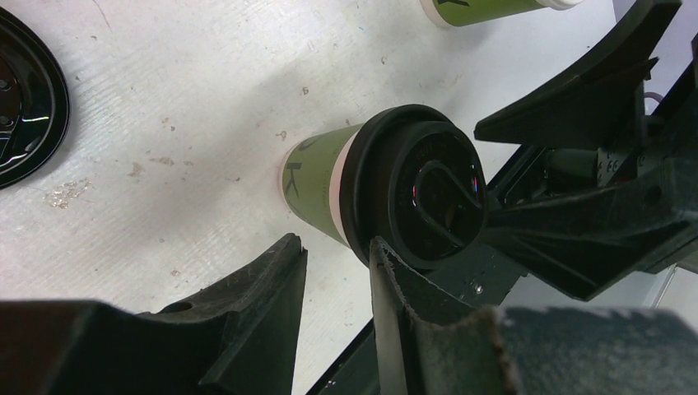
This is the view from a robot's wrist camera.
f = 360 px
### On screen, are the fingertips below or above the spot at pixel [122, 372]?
above

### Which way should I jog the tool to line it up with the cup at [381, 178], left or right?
right

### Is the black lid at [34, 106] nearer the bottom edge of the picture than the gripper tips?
no

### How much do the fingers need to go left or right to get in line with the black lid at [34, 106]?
left by 14.9 centimetres

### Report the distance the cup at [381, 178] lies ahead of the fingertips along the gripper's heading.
2.3 centimetres

